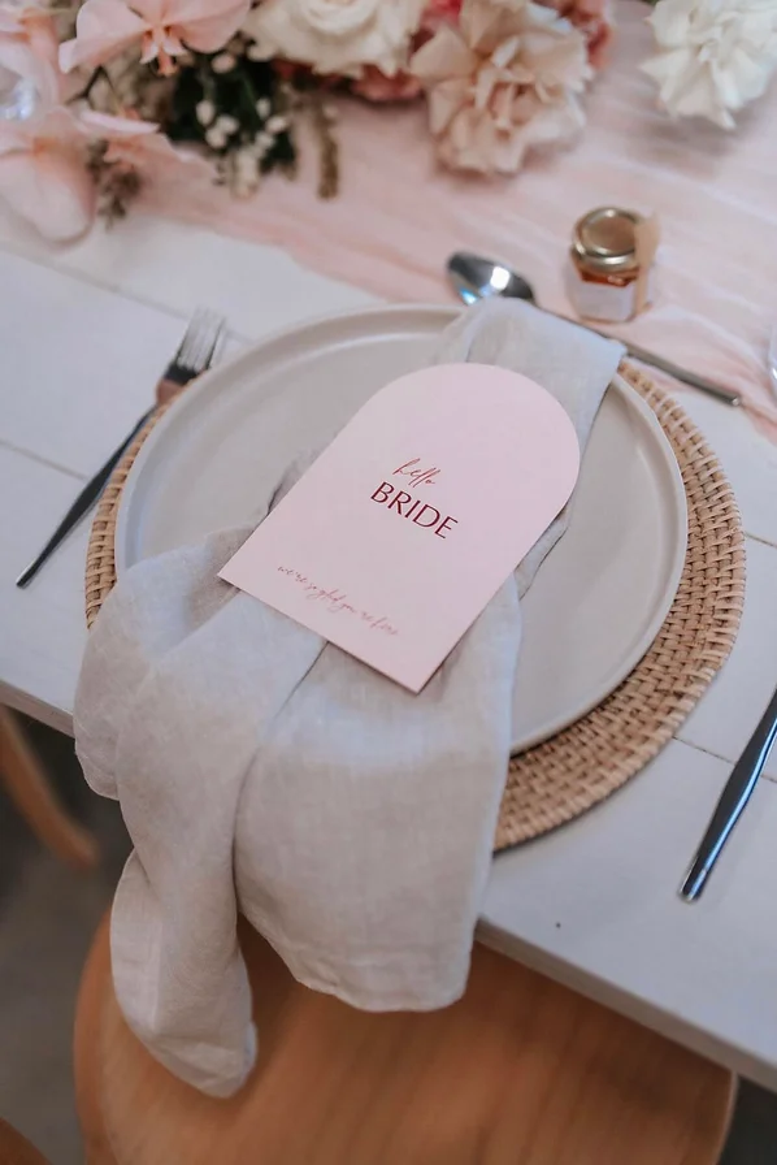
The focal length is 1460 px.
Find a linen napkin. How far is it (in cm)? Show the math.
Pixel: (302, 770)
Opposite edges: (165, 1062), (529, 308)
Apparent size = √((529 - 165)² + (1062 - 308)²) = 837 px
Actual size ≈ 34.8 cm
Distance = focal length × actual size / apparent size = 1460 × 34.8 / 837 = 60.7 cm
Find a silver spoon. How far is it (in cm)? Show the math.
Pixel: (519, 287)
Opposite edges: (448, 261), (739, 402)
Apparent size = √((739 - 448)² + (402 - 261)²) = 323 px
Actual size ≈ 18.5 cm
Distance = focal length × actual size / apparent size = 1460 × 18.5 / 323 = 83.6 cm
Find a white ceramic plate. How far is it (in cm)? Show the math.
Pixel: (326, 393)
Opposite edges: (178, 401), (673, 588)
Apparent size = √((673 - 178)² + (588 - 401)²) = 529 px
Actual size ≈ 25.7 cm
Distance = focal length × actual size / apparent size = 1460 × 25.7 / 529 = 70.9 cm
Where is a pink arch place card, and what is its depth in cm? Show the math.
Pixel: (415, 515)
Opposite edges: (298, 622), (550, 395)
Apparent size = √((550 - 298)² + (622 - 395)²) = 339 px
Actual size ≈ 15.6 cm
Distance = focal length × actual size / apparent size = 1460 × 15.6 / 339 = 67.2 cm
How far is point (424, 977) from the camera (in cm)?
59.3
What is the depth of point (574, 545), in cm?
69.0
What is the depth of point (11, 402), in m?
0.812
